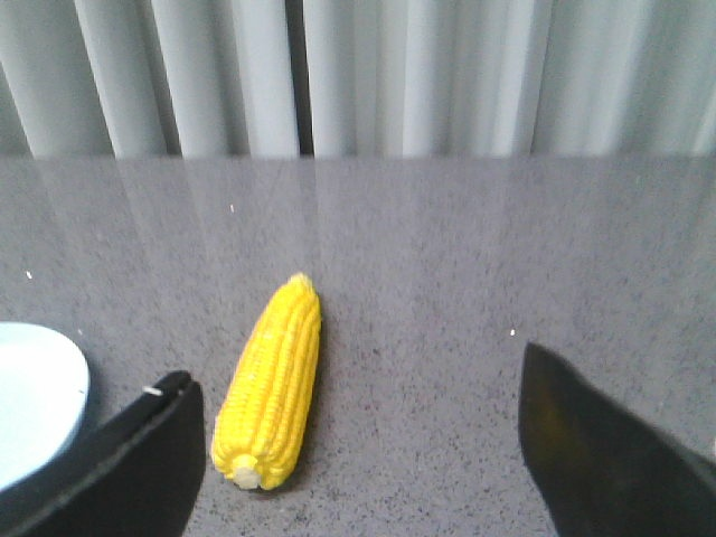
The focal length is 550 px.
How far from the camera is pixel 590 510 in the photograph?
89mm

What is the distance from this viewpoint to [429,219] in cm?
56.5

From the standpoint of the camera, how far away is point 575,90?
26.29 inches

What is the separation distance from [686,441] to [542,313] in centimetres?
13.2

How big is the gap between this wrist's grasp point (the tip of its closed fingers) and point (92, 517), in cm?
5.8

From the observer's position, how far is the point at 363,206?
593mm

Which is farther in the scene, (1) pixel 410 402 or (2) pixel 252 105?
(2) pixel 252 105

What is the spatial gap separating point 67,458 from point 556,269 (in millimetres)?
464

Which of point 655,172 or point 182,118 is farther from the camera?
point 182,118

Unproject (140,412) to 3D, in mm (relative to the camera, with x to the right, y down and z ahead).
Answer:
(-36, 27, 94)

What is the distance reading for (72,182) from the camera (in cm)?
65.5

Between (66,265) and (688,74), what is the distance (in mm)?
701

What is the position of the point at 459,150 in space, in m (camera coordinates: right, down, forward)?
(0.137, -0.137, 0.718)

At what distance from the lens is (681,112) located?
0.670 m

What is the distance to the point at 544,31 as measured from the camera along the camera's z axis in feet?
2.036

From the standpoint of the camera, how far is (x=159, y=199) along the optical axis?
61.5 cm

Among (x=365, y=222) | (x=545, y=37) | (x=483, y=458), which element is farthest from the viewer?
(x=545, y=37)

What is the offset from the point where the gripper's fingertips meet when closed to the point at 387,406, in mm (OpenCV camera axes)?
(19, 68, 248)

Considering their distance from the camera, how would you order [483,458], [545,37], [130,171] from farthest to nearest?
[130,171] → [545,37] → [483,458]

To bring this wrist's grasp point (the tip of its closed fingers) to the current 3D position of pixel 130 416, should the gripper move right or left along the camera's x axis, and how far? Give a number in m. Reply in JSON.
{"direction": "left", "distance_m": 0.040}

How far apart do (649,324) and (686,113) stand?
0.372 m

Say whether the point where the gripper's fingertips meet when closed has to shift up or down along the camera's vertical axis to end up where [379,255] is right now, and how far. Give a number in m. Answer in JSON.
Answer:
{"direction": "up", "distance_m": 0.032}

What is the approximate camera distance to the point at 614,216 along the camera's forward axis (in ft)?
1.845

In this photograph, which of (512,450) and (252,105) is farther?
(252,105)

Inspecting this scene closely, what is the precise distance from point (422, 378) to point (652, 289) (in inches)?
8.75

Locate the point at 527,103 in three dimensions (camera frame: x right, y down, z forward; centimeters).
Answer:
(20.8, -18.2, 66.5)

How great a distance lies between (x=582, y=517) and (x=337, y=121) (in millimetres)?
640
